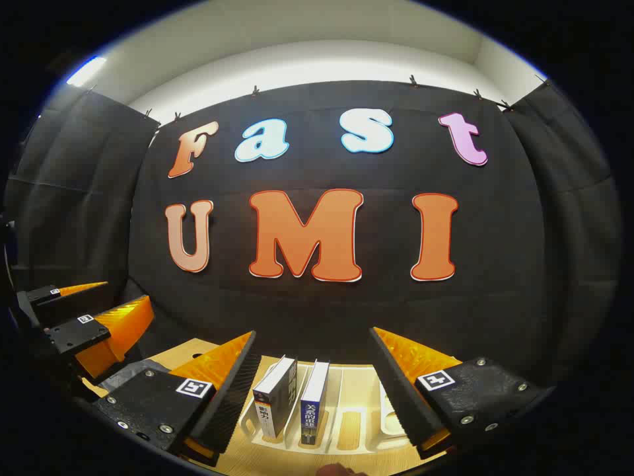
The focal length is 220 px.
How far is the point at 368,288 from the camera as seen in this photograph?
24.76 inches

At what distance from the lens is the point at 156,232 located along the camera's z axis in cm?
77.5

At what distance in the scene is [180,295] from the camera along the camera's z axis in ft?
2.481

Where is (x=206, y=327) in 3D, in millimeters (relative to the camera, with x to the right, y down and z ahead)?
(-470, 435, 744)

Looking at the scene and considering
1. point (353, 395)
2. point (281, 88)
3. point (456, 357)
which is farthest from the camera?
point (281, 88)

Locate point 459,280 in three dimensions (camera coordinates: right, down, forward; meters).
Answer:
(0.472, 0.154, 0.569)

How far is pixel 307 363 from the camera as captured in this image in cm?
66.1

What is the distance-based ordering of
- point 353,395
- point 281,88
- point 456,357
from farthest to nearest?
point 281,88
point 456,357
point 353,395

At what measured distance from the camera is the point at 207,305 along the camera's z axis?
2.409ft

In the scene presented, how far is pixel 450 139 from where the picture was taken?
0.571 m

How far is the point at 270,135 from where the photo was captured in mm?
693

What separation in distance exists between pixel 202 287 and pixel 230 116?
83.6 centimetres

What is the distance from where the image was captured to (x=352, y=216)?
631 mm

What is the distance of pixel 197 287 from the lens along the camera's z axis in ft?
2.424

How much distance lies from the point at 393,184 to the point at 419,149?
0.598 feet

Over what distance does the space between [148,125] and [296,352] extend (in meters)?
1.473

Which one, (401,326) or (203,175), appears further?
(203,175)

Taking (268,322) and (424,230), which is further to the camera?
(268,322)

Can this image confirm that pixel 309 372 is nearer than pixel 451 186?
Yes

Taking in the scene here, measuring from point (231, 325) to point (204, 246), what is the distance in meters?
0.369

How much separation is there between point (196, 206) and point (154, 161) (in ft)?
1.558

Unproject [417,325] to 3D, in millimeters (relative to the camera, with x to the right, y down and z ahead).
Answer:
(345, 330, 602)

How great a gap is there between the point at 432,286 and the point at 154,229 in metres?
1.166
